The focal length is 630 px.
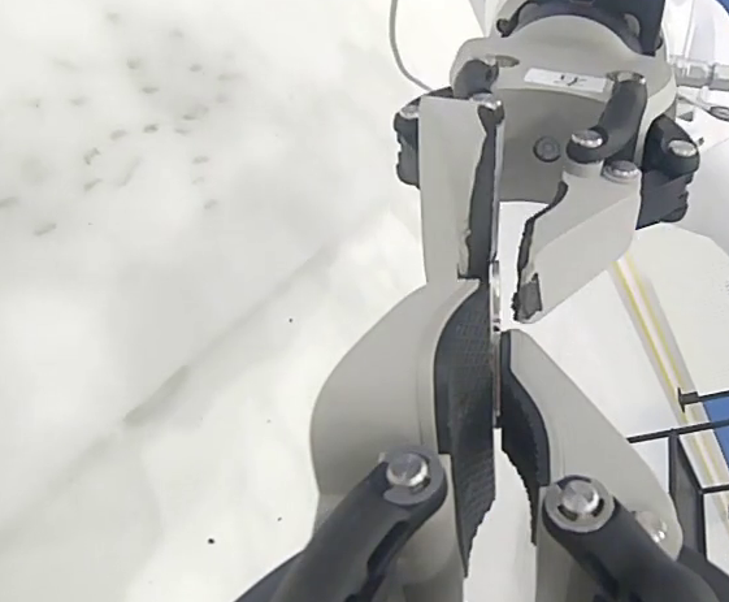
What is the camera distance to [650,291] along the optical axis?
10.879ft

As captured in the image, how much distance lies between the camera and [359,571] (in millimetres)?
79

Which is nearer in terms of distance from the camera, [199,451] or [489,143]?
[489,143]

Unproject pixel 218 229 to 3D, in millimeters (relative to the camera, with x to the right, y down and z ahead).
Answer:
(-57, -28, 271)

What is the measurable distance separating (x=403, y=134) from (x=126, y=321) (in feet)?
0.375

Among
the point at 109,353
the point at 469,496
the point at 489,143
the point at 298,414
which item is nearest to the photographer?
the point at 469,496

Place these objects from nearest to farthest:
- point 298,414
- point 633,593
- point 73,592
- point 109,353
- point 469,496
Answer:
point 633,593 < point 469,496 < point 73,592 < point 109,353 < point 298,414

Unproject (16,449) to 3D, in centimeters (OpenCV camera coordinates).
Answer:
(-9.6, 4.2, 19.2)

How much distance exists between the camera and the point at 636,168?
155mm

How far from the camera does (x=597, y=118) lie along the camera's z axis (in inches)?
7.01

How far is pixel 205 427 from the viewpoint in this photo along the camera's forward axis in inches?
9.65

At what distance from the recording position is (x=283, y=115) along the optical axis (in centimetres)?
32.4

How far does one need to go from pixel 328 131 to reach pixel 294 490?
188 millimetres

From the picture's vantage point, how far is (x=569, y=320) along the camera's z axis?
2569 mm

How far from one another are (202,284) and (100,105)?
0.069m

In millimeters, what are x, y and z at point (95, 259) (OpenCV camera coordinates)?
(-86, -13, 225)

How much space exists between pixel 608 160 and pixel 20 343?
174mm

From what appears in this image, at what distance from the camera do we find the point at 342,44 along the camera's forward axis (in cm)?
38.5

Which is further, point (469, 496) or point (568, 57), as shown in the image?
point (568, 57)

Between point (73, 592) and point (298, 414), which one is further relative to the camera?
point (298, 414)

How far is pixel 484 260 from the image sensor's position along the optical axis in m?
0.130

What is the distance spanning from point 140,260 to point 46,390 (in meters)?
0.057

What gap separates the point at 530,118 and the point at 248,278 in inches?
5.62
